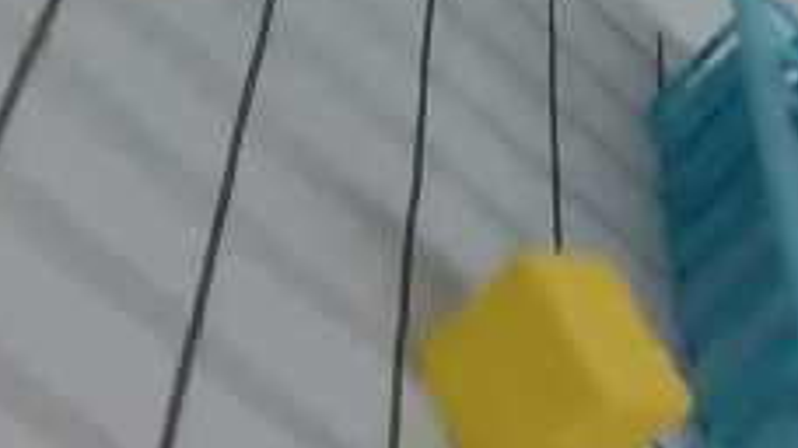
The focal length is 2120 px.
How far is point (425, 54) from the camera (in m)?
0.554
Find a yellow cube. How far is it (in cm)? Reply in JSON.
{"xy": [544, 372], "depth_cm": 41.3}
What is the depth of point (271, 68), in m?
0.477
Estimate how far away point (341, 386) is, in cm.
40.9
